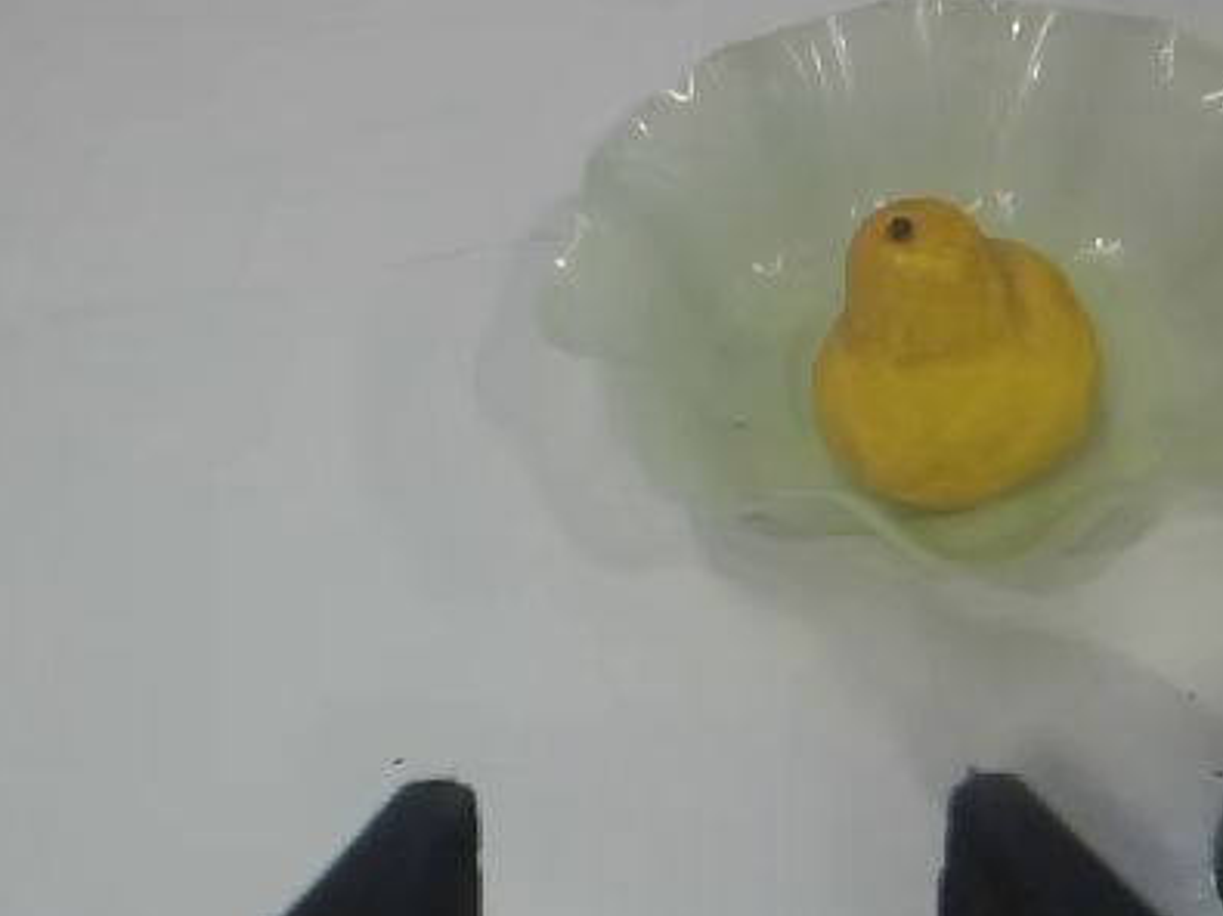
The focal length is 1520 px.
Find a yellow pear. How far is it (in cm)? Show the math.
Location: (948, 357)
Edges: (921, 510), (999, 240)
Size in pixels = sqrt((999 - 921)^2 + (510 - 240)^2) = 281 px
Actual size: about 7.0 cm
Depth = focal length * actual size / size in pixels = 1520 * 7.0 / 281 = 37.9 cm
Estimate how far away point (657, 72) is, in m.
0.56
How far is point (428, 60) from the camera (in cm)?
57.4
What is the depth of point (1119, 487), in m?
0.35
